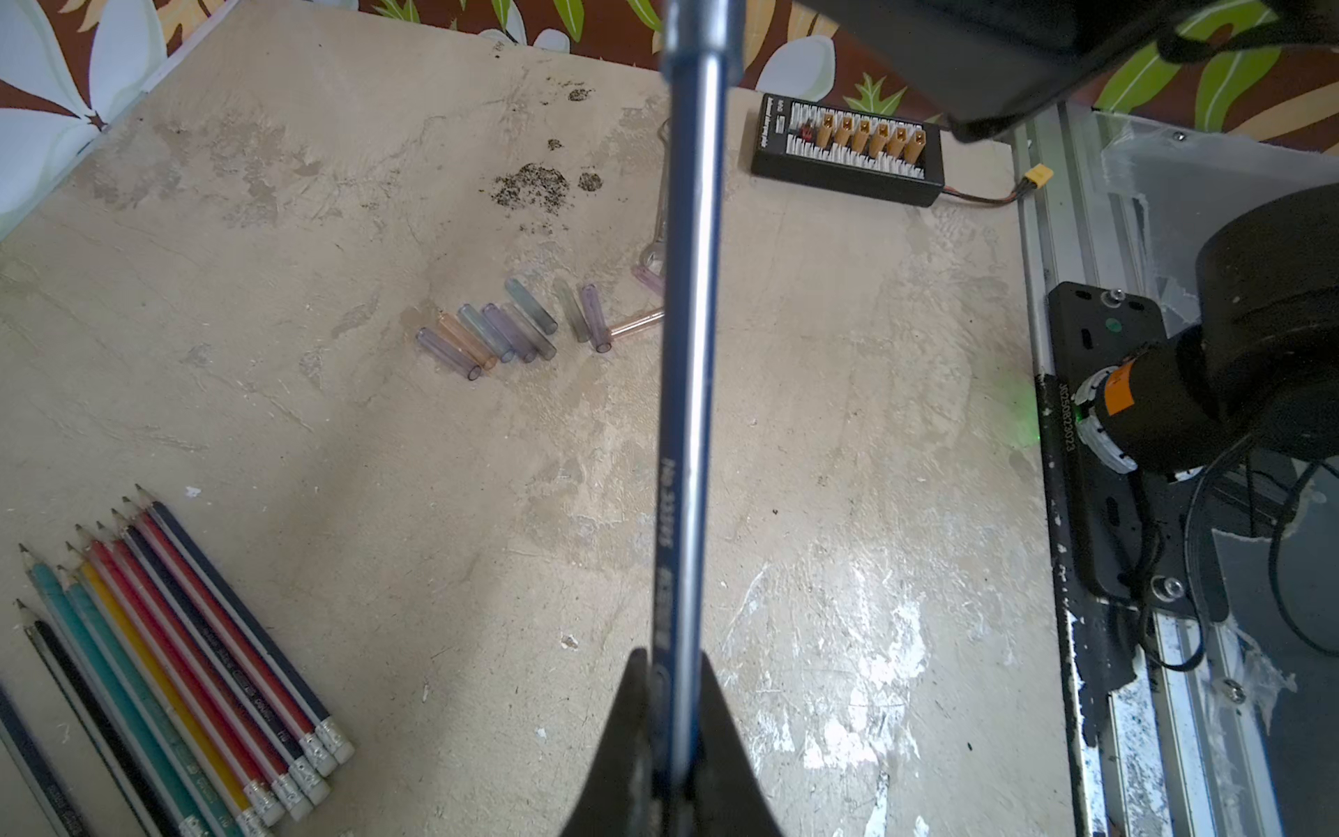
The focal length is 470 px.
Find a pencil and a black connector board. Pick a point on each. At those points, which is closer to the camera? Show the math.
Pencil: pixel (332, 736), depth ≈ 21.7 cm
Black connector board: pixel (806, 152), depth ≈ 35.6 cm
Compare the depths: 21.7 < 35.6
Answer: pencil
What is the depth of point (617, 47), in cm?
47.8
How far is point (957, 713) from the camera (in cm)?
23.4
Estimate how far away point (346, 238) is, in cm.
33.3
